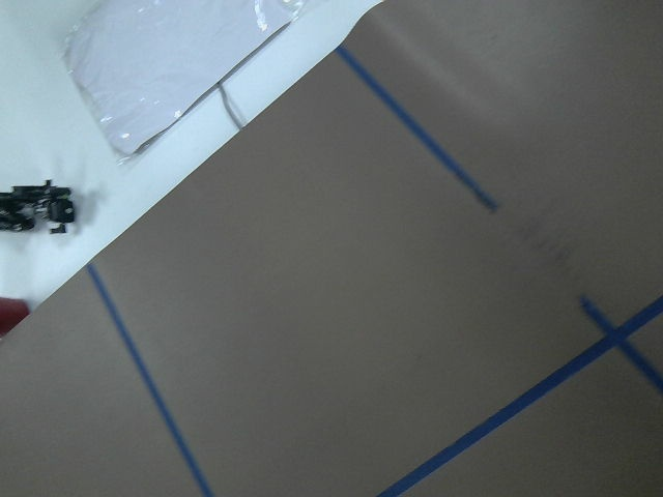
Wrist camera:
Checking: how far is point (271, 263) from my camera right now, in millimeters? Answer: around 487 mm
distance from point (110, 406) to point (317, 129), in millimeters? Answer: around 363 mm
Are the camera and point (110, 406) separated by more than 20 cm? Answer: yes
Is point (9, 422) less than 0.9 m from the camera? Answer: yes
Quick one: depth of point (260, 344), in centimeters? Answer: around 47 cm
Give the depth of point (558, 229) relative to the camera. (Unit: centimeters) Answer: around 42 cm
